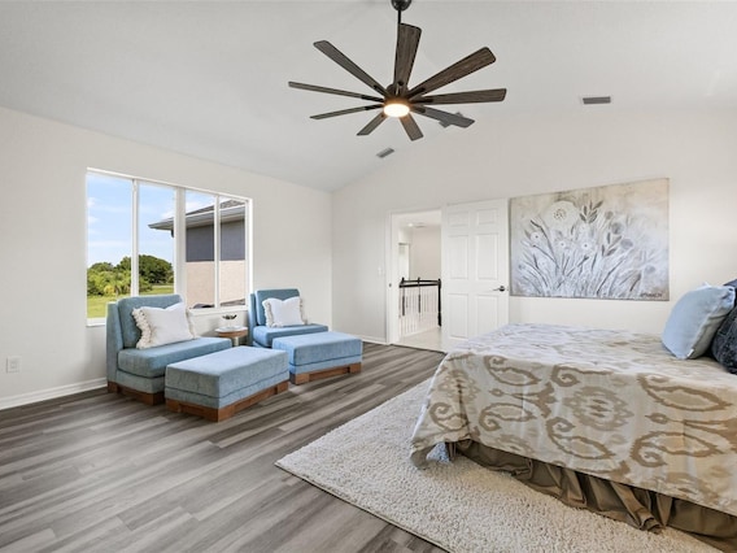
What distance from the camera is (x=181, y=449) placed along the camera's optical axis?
2.44 m

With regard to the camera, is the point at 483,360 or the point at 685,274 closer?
the point at 483,360

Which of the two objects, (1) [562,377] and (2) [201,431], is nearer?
(1) [562,377]

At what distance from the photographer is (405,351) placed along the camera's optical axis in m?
5.39

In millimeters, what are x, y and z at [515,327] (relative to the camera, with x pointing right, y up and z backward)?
(1318, -456, -3042)

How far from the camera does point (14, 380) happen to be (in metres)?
3.31

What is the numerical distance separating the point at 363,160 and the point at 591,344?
4259 mm

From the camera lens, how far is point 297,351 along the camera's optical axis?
12.6 feet

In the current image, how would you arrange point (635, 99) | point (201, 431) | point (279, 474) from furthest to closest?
point (635, 99) > point (201, 431) > point (279, 474)

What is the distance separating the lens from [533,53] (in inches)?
118

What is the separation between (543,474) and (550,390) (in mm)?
507

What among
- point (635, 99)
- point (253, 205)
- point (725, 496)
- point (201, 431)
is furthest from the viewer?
point (253, 205)

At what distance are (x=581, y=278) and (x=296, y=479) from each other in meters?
3.83

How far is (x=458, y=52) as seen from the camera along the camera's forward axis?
10.3 ft

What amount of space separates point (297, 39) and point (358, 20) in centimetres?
54

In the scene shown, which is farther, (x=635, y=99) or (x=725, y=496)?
(x=635, y=99)

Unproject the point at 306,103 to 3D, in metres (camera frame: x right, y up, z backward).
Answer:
(-0.66, 1.90, -3.87)

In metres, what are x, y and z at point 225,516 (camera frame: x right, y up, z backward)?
(-0.70, -1.19, -1.77)

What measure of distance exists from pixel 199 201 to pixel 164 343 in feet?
6.62

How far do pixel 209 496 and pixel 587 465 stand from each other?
6.49 feet

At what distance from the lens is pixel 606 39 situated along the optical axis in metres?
2.60

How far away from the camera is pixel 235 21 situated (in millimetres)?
2702

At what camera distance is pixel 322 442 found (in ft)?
8.14
